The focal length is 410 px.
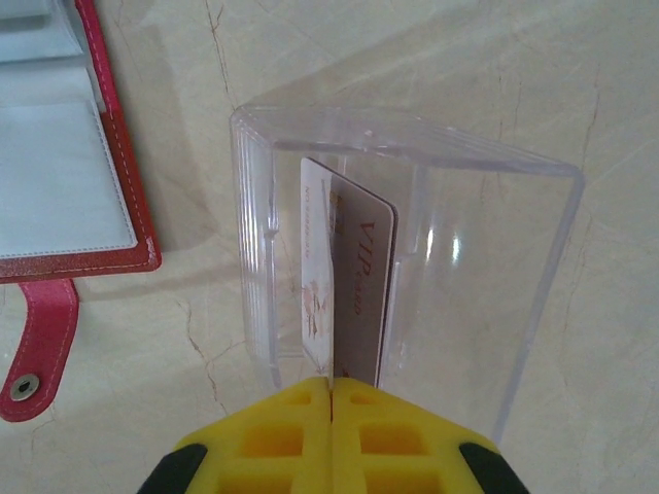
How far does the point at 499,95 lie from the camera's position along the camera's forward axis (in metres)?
0.133

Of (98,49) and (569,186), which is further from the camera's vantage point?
(569,186)

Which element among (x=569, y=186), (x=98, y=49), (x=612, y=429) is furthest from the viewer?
(x=612, y=429)

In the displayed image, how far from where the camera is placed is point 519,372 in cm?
18.8

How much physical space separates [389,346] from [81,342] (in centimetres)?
13.6

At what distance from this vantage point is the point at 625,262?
0.162 meters

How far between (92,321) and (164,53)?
0.115m

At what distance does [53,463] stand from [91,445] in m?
0.027

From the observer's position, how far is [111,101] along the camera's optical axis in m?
0.129

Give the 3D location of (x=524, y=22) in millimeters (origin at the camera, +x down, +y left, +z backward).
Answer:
(-70, -62, -124)

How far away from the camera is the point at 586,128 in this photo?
13.8 centimetres

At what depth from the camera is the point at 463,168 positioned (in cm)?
14.4

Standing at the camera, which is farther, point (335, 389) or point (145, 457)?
point (145, 457)

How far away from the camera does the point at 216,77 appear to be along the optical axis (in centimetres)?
13.0

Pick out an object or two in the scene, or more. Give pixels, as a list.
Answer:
- clear box (485, 256)

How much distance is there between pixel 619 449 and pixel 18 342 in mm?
301

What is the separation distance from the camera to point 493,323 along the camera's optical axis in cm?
17.5

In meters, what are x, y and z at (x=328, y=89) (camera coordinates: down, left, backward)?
(-0.052, -0.001, -0.132)
